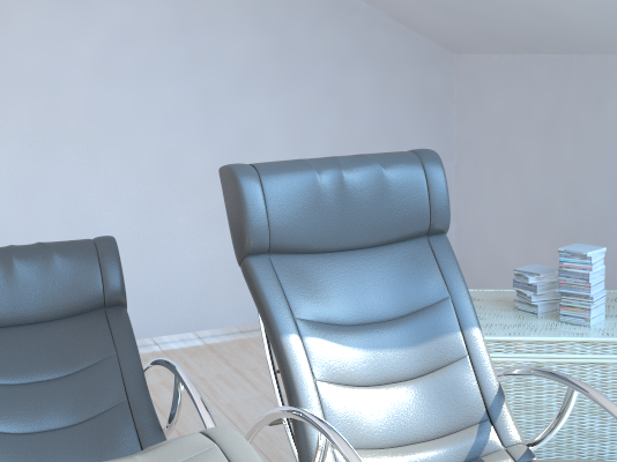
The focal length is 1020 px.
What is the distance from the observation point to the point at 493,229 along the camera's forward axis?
5.84 metres

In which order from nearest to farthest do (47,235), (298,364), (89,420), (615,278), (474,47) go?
(298,364) < (89,420) < (615,278) < (47,235) < (474,47)

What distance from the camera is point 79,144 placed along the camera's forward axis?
528 cm

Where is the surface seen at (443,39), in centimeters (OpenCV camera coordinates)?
(76, -108, 584)

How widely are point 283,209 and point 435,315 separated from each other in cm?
58

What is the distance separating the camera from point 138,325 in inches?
219

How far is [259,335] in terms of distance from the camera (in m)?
5.73

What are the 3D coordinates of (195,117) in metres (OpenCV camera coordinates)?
(-0.61, -0.61, 5.49)

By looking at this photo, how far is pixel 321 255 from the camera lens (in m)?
3.25

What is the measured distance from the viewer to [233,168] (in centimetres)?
317

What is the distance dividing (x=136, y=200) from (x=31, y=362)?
2202 mm

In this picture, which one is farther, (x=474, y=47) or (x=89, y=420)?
(x=474, y=47)

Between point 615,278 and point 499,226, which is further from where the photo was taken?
point 499,226

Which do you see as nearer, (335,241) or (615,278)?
(335,241)

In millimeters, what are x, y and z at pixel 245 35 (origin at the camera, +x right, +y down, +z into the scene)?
(-341, -1057, 5531)

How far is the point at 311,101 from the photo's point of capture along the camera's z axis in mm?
5743

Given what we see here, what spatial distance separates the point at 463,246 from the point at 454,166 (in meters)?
0.48

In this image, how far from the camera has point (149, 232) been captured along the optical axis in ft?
18.0

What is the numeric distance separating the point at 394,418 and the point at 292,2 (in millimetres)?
3159

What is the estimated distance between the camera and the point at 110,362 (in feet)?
11.0

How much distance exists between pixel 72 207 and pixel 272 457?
1953 millimetres

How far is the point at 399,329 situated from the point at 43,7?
288cm

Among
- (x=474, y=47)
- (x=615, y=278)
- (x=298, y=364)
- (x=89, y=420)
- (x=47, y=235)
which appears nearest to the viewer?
(x=298, y=364)
